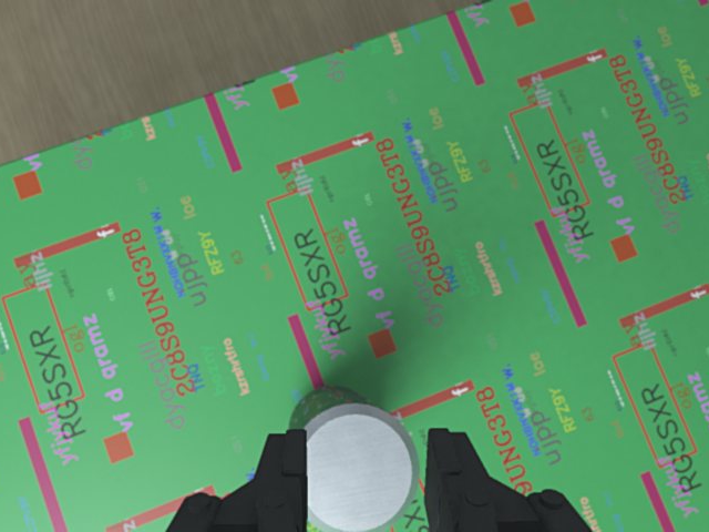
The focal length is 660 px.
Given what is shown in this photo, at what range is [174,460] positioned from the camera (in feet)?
1.250

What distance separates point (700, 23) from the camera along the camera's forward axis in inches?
17.70

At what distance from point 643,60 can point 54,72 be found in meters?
1.139

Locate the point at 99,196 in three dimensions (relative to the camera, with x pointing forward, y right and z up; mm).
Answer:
(395, -156, 42)

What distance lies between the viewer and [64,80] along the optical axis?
1248mm

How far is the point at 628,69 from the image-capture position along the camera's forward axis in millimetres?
440

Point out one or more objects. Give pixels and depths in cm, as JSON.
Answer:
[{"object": "can", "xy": [355, 461], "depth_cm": 26.0}]

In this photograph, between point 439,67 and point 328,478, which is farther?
point 439,67

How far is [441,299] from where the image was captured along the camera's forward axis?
1.341 feet

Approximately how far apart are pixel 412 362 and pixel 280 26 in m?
1.067

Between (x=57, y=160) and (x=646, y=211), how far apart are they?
1.221 feet

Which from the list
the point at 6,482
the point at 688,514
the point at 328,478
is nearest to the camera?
the point at 328,478

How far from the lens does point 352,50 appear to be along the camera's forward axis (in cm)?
42.3

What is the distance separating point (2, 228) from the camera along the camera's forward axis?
0.387 m

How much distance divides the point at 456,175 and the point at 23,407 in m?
0.296

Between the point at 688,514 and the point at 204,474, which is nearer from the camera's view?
the point at 204,474

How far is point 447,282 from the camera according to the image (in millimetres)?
410

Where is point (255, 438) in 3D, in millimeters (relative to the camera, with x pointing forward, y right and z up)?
(387, -59, -102)
